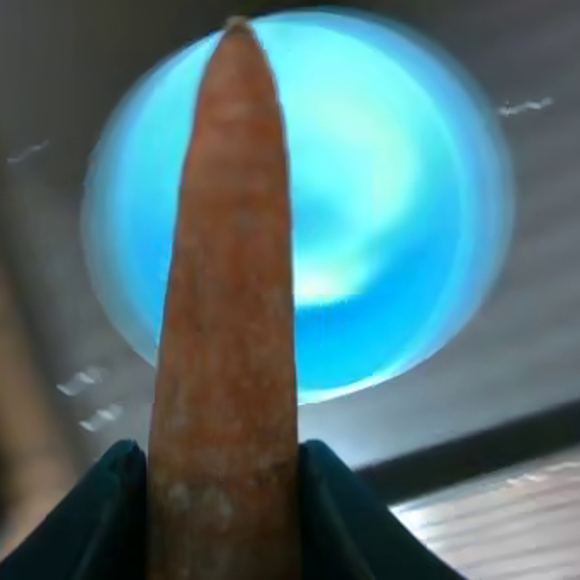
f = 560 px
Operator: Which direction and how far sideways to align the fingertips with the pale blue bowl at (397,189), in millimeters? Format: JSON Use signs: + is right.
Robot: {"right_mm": 68}
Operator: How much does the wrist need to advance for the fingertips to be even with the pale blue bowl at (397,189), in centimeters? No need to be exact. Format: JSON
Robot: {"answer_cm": 13}
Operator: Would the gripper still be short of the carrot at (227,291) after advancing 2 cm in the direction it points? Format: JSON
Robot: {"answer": false}
